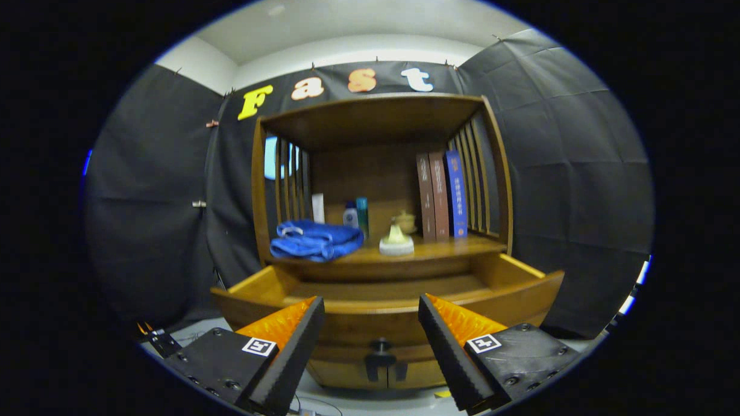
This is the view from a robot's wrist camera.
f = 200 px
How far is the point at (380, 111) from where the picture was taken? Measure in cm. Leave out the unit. 44.2
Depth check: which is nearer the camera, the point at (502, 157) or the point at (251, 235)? point at (502, 157)
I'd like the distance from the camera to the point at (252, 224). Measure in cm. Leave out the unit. 110.3
